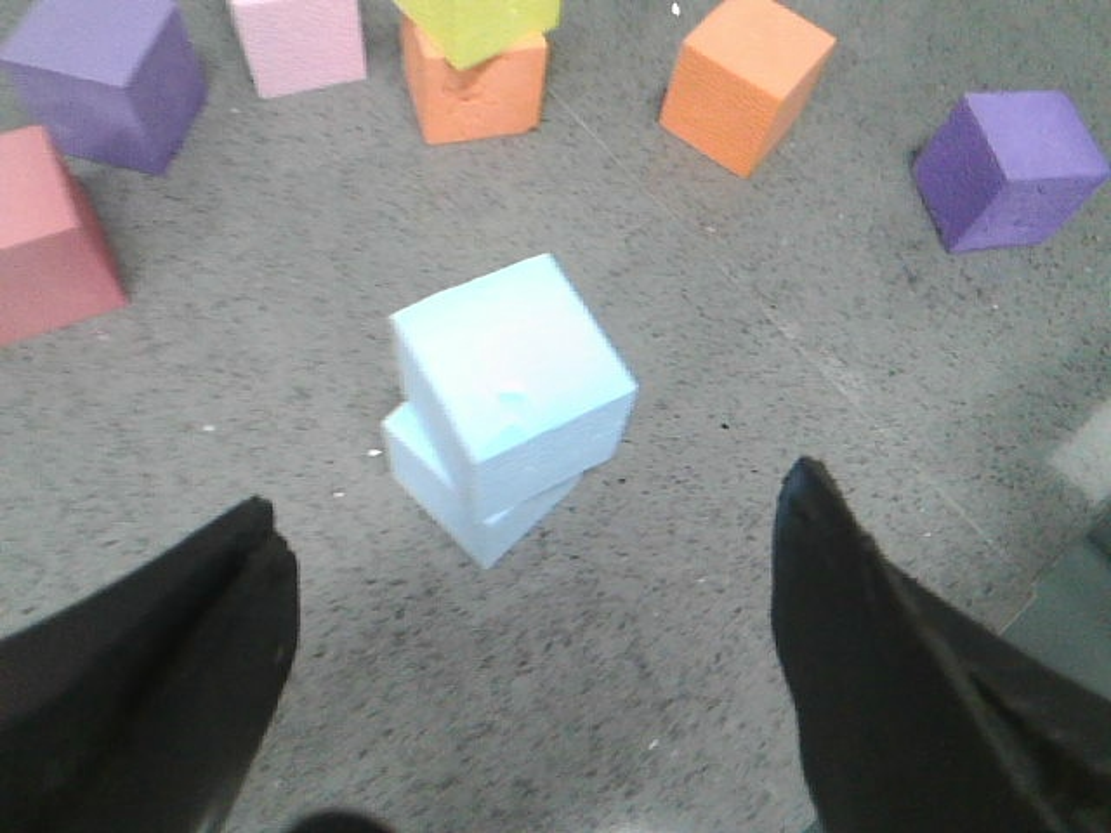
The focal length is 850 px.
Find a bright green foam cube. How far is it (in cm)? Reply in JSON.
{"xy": [473, 30], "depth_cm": 39.8}
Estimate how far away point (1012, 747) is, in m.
0.07
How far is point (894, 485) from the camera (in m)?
0.40
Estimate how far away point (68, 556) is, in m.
0.34
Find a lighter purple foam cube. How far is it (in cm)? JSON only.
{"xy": [1012, 165], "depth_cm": 42.0}
